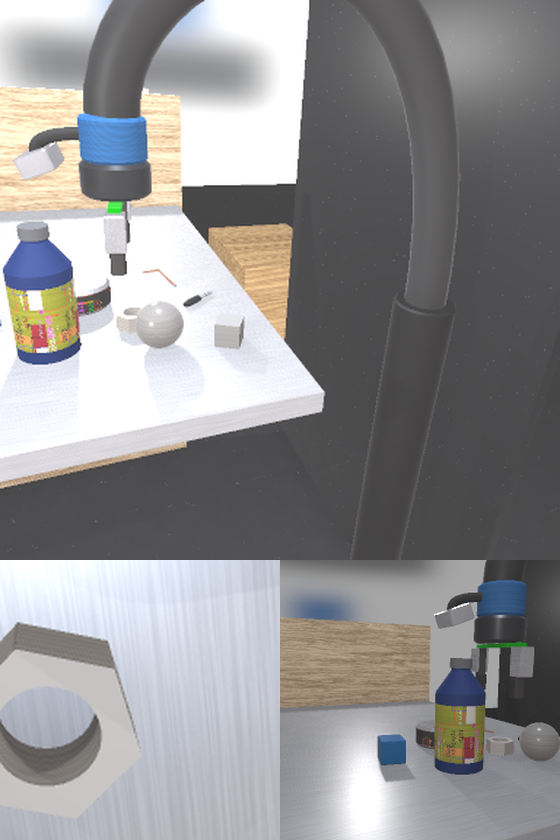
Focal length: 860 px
**When you look at this picture and think about how far things are from the camera, which would you say is nearer, the point at (x=277, y=754) or the point at (x=48, y=648)?
[A] the point at (x=277, y=754)
[B] the point at (x=48, y=648)**
[B]

**What is the depth value of the nut at (x=37, y=767)?
[A] 20.6 cm
[B] 86.7 cm
[C] 42.2 cm**
[A]

**If I'm looking through this camera, how far away is the point at (x=114, y=701)?
[A] 19.2 cm
[B] 11.2 cm**
[A]

**Estimate the camera's range to the point at (x=66, y=785).
[A] 10.6 cm
[B] 19.8 cm**
[B]

